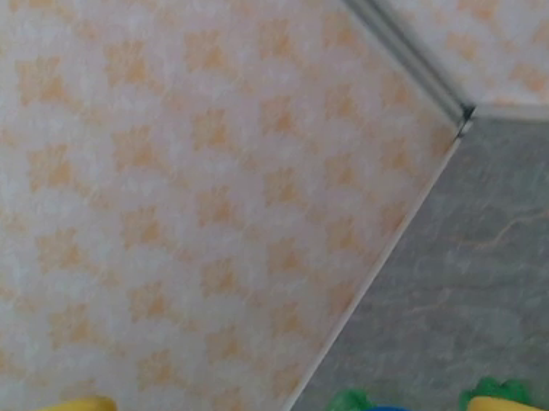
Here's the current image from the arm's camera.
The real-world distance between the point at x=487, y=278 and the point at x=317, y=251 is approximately 251 millimetres.
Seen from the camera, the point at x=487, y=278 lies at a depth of 617 millimetres.
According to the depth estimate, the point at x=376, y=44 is 780 millimetres from the camera.
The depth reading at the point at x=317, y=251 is 797 millimetres.
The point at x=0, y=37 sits 585 millimetres from the camera.
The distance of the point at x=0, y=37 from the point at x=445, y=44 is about 533 millimetres.
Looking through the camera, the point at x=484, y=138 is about 750 millimetres away.
